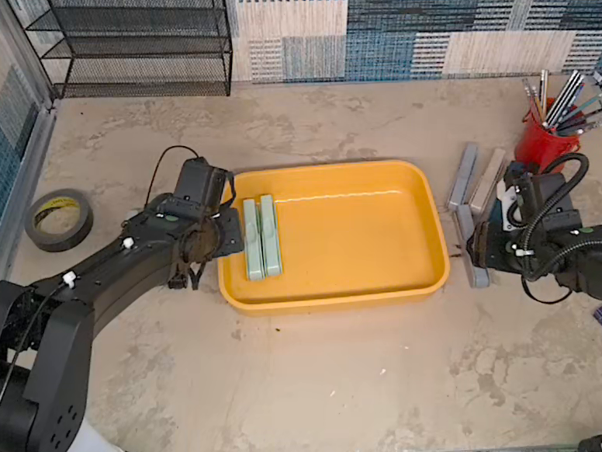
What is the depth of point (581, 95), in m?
1.023
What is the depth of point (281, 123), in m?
1.172
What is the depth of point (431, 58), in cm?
123.0
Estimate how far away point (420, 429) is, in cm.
81.6
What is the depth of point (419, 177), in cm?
99.7
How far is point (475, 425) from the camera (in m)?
0.820
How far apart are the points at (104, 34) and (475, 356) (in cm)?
88.9
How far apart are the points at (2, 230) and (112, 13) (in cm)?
45.0
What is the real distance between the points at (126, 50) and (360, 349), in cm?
73.3
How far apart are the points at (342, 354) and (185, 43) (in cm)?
67.2
